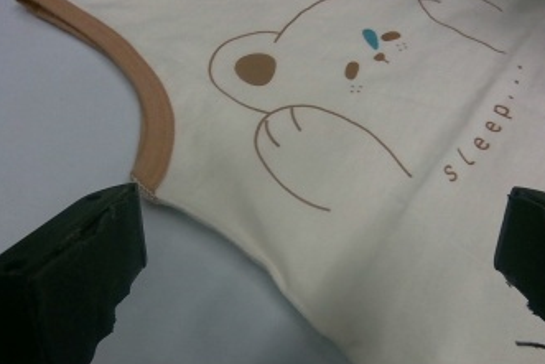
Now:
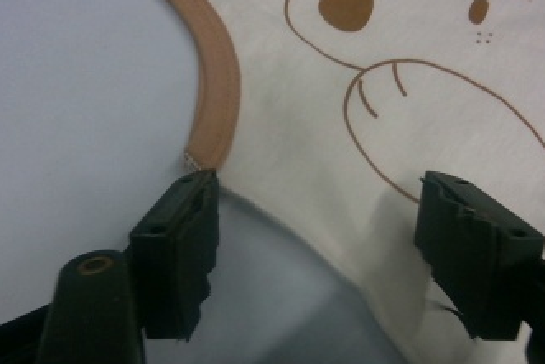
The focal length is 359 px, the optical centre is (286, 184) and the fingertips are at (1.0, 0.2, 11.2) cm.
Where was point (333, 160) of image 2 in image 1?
[247, 178]
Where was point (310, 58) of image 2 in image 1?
[228, 105]
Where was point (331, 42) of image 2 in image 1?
[244, 93]
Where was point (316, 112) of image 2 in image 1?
[234, 144]
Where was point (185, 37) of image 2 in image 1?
[130, 92]
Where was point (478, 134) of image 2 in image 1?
[351, 155]
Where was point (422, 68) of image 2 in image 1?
[312, 111]
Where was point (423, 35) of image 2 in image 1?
[313, 87]
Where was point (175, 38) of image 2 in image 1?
[121, 92]
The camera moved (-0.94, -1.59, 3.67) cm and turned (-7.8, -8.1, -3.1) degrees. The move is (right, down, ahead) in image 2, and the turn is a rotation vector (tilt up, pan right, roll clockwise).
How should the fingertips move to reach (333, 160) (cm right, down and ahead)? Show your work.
In image 1: (247, 178)
Lens distortion: small
Without the rotation = (247, 178) rotated by (7.8, 8.1, 3.1) degrees = (300, 128)
Shift in x = 300 - 333 = -33 px
Pixels from centre = 300 - 286 = 14 px
Depth = (focal length × move right - pixels from centre × move ahead) / shift = (359 × (-0.94) - 14 × 3.67) / (-33) = (-337.46 - 51.38) / (-33) = -388.84 / (-33) = 11.8 cm
Right of the camera = (x - centre x) × depth / focal length = (333 - 286) × 11.8 / 359 = 1.5 cm
Down from the camera = (y - centre y) × depth / focal length = (160 - 184) × 11.8 / 359 = -0.8 cm
From the fingertips = (right, down, depth) - fingertips = (1.5, -0.8, 11.8) - (1.0, 0.2, 11.2) = (0.5, -1.0, 0.6) cm
Is that point where the fingertips would close? maybe
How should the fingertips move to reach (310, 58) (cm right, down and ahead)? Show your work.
In image 1: (228, 105)
Lens distortion: small
Without the rotation = (228, 105) rotated by (7.8, 8.1, 3.1) degrees = (284, 51)
Shift in x = 284 - 310 = -26 px
Pixels from centre = 284 - 286 = -2 px
Depth = (focal length × move right - pixels from centre × move ahead) / shift = (359 × (-0.94) - (-2) × 3.67) / (-26) = (-337.46 - (-7.34)) / (-26) = -330.12 / (-26) = 12.7 cm
Right of the camera = (x - centre x) × depth / focal length = (310 - 286) × 12.7 / 359 = 0.8 cm
Down from the camera = (y - centre y) × depth / focal length = (58 - 184) × 12.7 / 359 = -4.5 cm
From the fingertips = (right, down, depth) - fingertips = (0.8, -4.5, 12.7) - (1.0, 0.2, 11.2) = (-0.2, -4.7, 1.5) cm
Is that point where the fingertips would close? no
